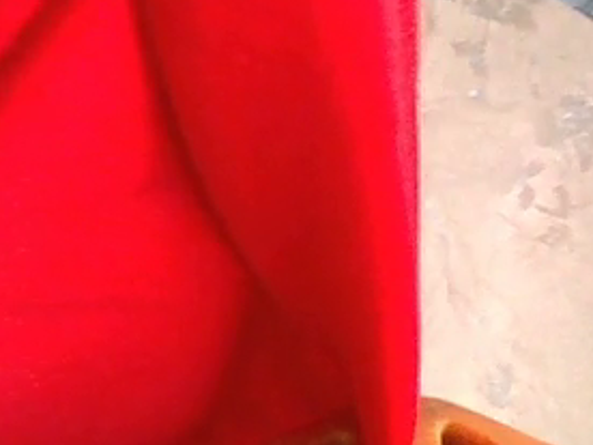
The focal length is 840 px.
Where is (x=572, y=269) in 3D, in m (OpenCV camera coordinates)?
(0.148, 0.025, 0.439)

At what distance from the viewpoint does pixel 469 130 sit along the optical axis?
469mm

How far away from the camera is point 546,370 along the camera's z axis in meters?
0.397

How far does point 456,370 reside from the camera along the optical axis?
1.246 ft

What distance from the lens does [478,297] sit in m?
0.407

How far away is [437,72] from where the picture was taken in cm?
48.6

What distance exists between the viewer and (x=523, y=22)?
54.6 centimetres

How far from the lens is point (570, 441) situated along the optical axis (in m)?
0.381

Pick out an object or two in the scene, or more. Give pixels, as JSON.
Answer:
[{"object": "shirt", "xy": [26, 162]}]

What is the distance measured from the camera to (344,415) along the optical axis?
3.51 inches

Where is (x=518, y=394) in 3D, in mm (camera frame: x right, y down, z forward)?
(102, 78, 385)
